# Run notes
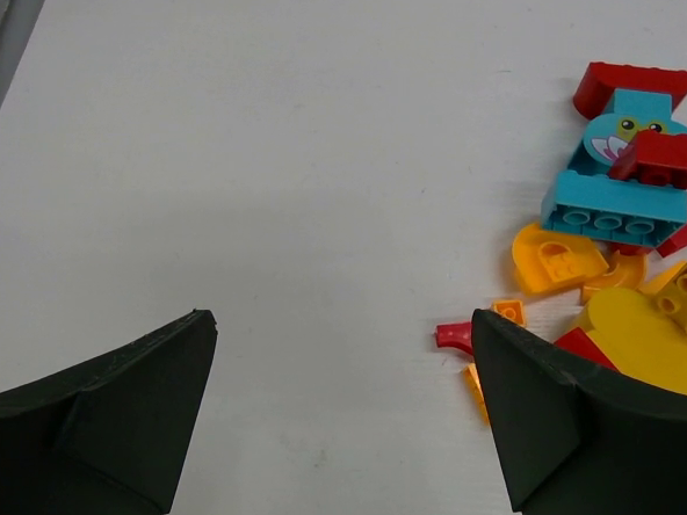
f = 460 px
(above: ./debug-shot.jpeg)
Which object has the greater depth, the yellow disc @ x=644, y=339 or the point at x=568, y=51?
the point at x=568, y=51
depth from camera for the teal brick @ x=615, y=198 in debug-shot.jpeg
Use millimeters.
~223 millimetres
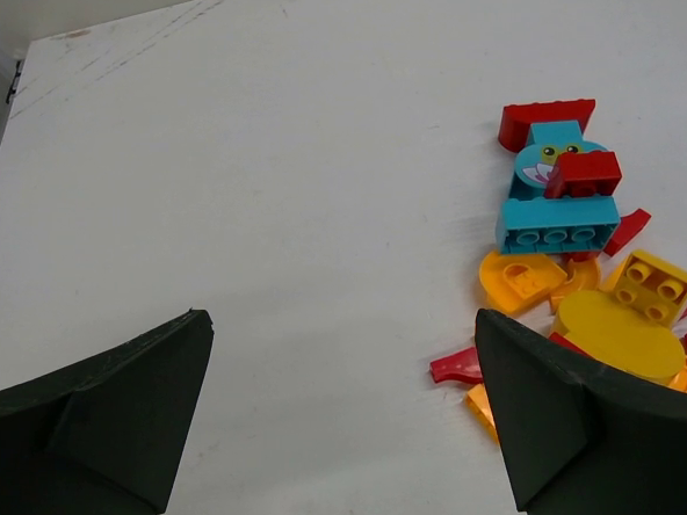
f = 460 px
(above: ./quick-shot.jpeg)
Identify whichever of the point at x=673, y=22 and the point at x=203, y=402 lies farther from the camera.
the point at x=673, y=22
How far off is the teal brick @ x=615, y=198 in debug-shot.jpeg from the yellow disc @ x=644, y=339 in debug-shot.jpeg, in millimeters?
~70 millimetres
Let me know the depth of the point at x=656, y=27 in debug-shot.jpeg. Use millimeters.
~321 millimetres
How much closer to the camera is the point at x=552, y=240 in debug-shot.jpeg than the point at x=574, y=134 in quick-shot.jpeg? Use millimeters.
52 millimetres
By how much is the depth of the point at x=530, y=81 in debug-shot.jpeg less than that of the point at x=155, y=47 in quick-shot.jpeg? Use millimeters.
167 millimetres
